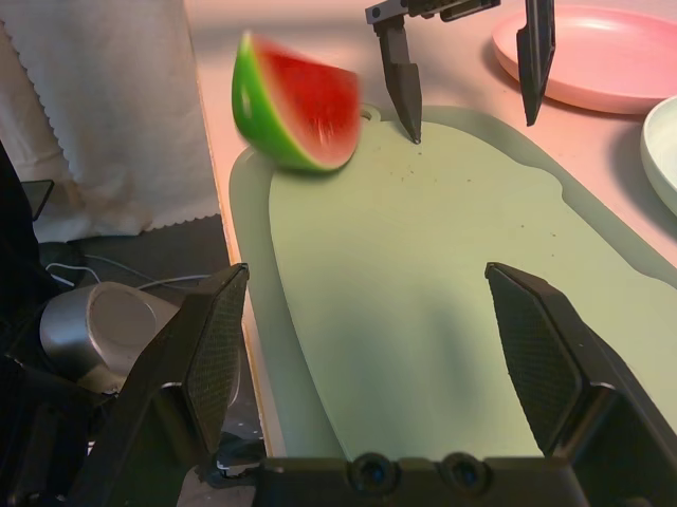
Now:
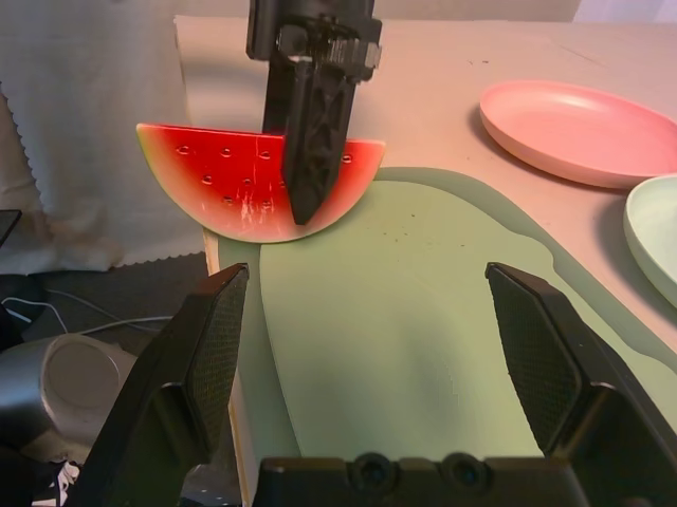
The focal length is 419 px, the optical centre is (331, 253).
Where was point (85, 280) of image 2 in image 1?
[118, 244]
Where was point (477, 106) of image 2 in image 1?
[490, 38]
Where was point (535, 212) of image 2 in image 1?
[546, 143]
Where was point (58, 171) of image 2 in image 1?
[83, 139]
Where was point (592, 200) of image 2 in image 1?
[607, 127]
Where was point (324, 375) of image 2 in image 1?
[336, 300]
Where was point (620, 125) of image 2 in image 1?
[644, 47]
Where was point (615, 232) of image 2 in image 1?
[629, 159]
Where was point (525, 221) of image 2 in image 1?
[535, 152]
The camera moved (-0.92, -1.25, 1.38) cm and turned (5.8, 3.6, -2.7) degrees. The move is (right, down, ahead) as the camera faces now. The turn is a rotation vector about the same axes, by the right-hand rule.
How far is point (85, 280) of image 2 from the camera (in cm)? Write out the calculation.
Match in image 1: (118, 244)
Lens distortion: small
With the camera's turn undone = (118, 244) rotated by (-5.8, -3.6, 2.7) degrees = (83, 276)
Disparity in y = 276 - 280 = -4 px, too small to triangulate
Estimated depth: about 121.4 cm
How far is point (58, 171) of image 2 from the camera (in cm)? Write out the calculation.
Match in image 1: (83, 139)
Lens distortion: small
With the camera's turn undone = (83, 139) rotated by (-5.8, -3.6, 2.7) degrees = (57, 168)
Disparity in y = 168 - 171 = -3 px, too small to triangulate
Estimated depth: about 104.0 cm
